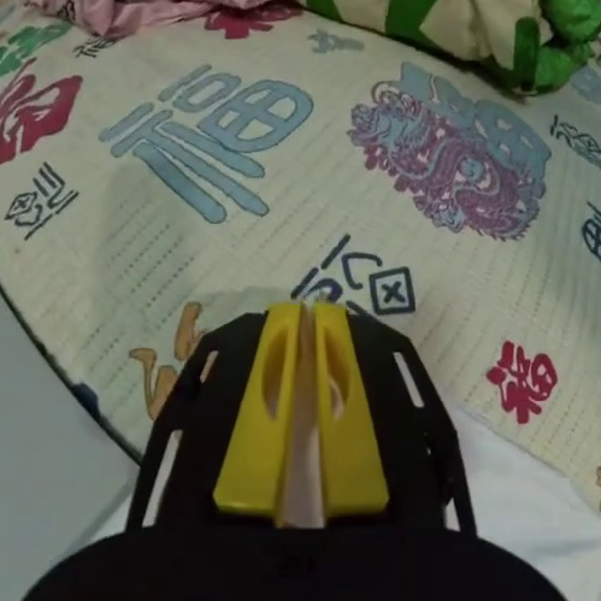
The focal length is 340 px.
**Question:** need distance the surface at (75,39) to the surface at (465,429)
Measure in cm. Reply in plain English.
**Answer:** Straight-line distance, the surface at (75,39) to the surface at (465,429): 68.5 cm.

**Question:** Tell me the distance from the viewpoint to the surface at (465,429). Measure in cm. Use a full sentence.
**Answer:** The surface at (465,429) sits 18.9 cm from the camera.

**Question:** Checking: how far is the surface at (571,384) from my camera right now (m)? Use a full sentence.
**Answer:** The camera sees the surface at (571,384) at a depth of 0.205 m.

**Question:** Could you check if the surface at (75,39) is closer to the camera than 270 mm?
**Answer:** no

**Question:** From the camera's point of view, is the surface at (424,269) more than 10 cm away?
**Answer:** yes

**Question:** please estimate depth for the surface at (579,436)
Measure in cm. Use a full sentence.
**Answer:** From where the picture was taken, the surface at (579,436) is about 19.1 cm away.

